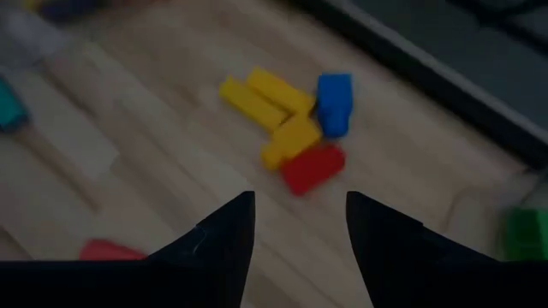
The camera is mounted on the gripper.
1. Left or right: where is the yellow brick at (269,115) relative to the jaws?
left
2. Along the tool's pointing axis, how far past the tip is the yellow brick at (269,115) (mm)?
184 mm
